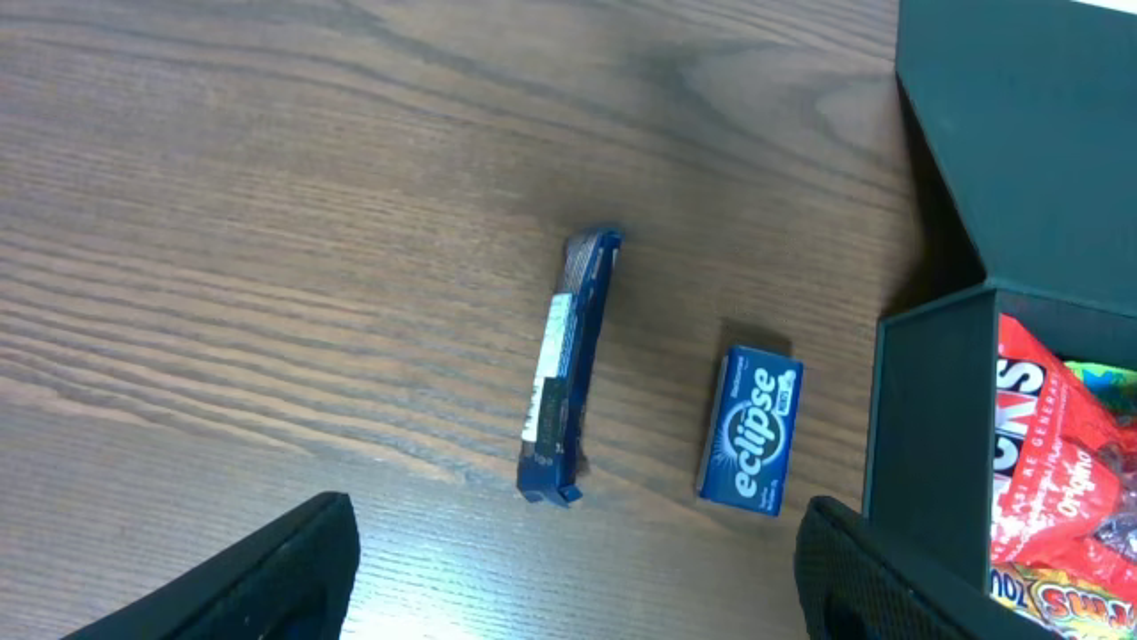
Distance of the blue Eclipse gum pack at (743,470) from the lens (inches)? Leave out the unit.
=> 11
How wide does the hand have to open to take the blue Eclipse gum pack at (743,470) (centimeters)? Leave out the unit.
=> 4
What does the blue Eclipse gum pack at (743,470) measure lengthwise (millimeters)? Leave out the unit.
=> 75
